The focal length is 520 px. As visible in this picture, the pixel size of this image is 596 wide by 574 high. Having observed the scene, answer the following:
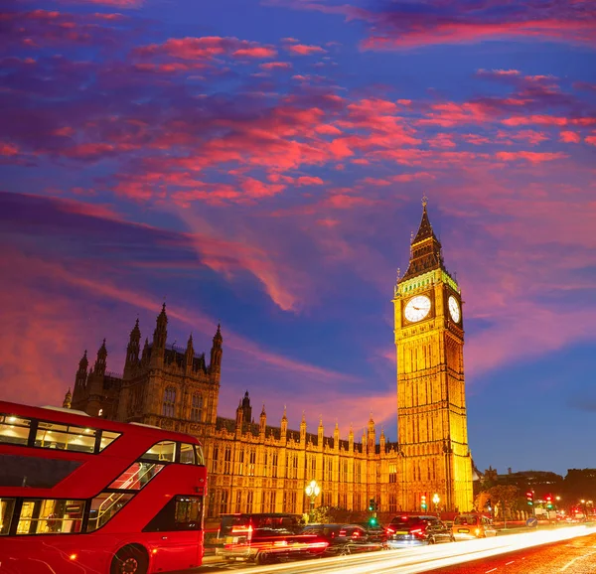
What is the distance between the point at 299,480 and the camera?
7394 centimetres

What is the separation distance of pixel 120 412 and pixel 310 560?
4367 cm

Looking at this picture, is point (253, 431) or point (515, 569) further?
point (253, 431)

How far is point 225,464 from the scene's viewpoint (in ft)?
211

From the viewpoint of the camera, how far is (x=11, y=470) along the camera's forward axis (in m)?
14.2

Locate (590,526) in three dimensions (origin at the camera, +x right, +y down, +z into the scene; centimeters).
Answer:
(3846, 3154, 6838)

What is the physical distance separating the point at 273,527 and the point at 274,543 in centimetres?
138

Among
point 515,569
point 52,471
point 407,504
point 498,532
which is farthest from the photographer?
point 407,504

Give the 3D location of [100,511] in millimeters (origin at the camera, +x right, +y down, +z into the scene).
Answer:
(-5924, 6760, 15625)

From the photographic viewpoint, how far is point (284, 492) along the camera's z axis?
71375 millimetres

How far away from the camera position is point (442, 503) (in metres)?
75.4

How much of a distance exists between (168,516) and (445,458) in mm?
68126

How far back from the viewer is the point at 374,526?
144 ft

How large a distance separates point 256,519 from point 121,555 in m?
10.8

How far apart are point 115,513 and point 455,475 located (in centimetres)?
7094

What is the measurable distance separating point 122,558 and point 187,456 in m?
3.70

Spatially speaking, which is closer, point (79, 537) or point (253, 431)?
point (79, 537)

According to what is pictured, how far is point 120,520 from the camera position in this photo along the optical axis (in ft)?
52.4

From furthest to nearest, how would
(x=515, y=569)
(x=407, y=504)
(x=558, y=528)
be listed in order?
1. (x=407, y=504)
2. (x=558, y=528)
3. (x=515, y=569)

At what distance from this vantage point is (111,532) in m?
15.7

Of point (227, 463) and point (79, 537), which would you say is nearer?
point (79, 537)

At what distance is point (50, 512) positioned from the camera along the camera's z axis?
48.3 feet

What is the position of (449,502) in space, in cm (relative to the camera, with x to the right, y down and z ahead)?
(2163, 3071, 7425)
